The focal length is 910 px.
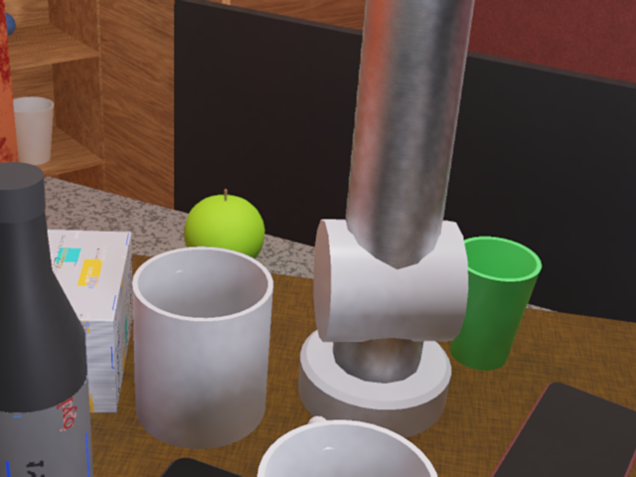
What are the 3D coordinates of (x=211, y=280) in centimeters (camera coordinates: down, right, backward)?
(3.0, -7.6, -64.6)

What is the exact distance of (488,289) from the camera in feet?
2.18

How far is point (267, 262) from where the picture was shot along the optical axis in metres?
0.83

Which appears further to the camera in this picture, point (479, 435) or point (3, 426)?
point (479, 435)

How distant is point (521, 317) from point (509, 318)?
16mm

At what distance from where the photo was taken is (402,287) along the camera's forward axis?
583mm

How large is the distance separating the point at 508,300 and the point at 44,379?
0.35 metres

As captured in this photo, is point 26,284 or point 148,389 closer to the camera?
point 26,284

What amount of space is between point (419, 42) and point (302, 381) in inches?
10.10

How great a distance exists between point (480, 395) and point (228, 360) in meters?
0.21

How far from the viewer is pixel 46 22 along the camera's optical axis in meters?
1.60

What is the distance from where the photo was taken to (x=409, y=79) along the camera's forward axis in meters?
0.53

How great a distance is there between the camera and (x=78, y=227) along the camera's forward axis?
33.69 inches

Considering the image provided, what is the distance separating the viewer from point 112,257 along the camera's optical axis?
0.66 metres

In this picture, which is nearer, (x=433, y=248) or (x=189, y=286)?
(x=433, y=248)

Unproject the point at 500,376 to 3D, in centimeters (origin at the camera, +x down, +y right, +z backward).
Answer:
(10.6, 14.1, -70.3)

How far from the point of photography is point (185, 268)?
0.64 m
